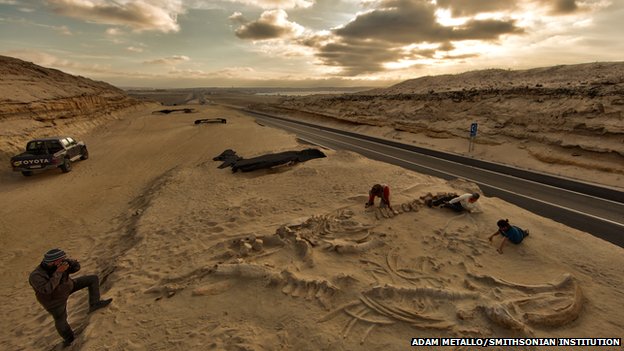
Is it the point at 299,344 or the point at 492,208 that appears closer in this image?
the point at 299,344

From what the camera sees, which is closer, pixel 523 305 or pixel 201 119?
pixel 523 305

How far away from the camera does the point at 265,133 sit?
2986 centimetres

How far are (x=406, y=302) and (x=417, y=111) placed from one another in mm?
34338

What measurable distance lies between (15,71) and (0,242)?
39.0 meters

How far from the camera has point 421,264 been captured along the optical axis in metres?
7.04

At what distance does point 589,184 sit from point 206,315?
19424 mm

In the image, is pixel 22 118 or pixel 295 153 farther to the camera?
pixel 22 118

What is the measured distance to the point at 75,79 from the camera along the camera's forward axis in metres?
49.9

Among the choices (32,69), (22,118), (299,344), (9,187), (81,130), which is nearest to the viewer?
(299,344)

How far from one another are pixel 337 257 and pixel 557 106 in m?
25.7

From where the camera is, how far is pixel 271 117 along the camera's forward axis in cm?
5616

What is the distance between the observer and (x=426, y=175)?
15422 millimetres

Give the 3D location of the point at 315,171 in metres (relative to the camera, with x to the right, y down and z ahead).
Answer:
(0.17, -0.20, 14.98)

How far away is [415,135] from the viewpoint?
101 ft

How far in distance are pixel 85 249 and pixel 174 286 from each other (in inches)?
206

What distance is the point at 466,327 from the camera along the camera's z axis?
5.11m

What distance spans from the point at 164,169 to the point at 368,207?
14427 millimetres

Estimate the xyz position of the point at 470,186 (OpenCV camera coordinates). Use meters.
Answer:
(7.10, 0.49, 13.43)

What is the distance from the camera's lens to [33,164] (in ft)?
55.1

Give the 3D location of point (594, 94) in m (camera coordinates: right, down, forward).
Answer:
(21.33, -6.12, 22.66)

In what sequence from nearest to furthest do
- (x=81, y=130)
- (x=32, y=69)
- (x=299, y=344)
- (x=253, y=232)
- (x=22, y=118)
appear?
(x=299, y=344)
(x=253, y=232)
(x=22, y=118)
(x=81, y=130)
(x=32, y=69)

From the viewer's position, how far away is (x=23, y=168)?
16.7 metres
